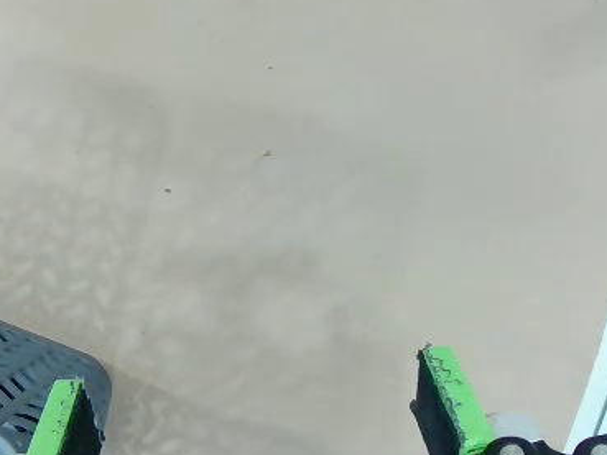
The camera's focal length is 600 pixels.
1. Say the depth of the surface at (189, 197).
About 29.6 cm.
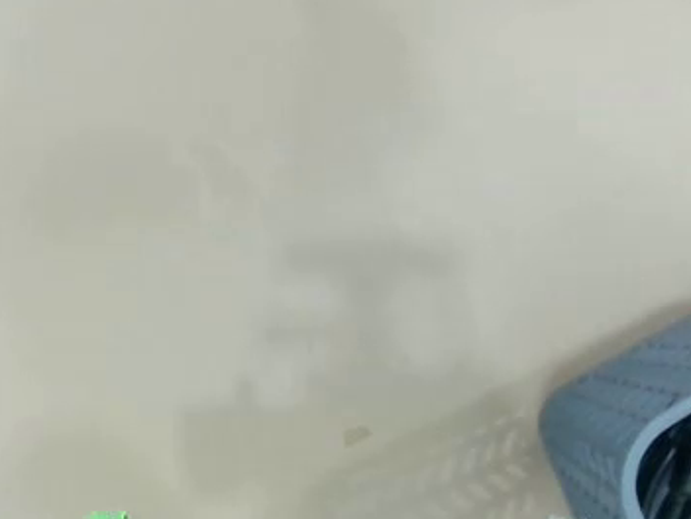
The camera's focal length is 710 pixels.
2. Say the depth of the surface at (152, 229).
About 32.8 cm.
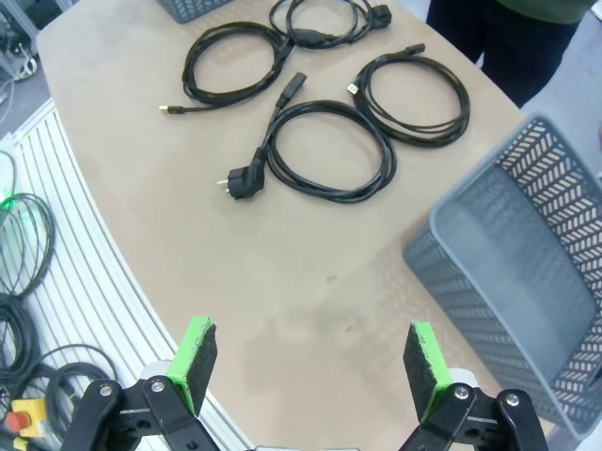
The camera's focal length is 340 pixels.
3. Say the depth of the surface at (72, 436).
About 6.1 cm.
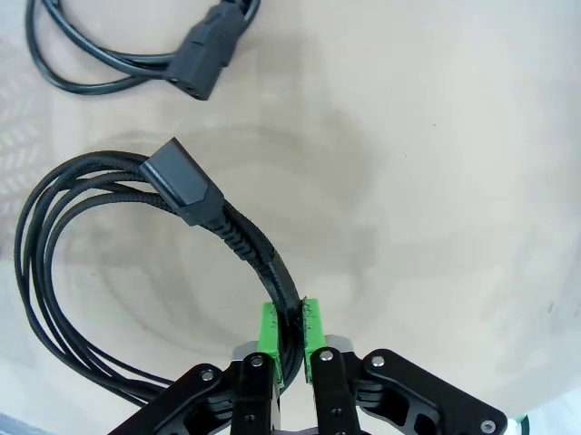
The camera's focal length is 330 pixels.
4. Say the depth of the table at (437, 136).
About 17.7 cm.
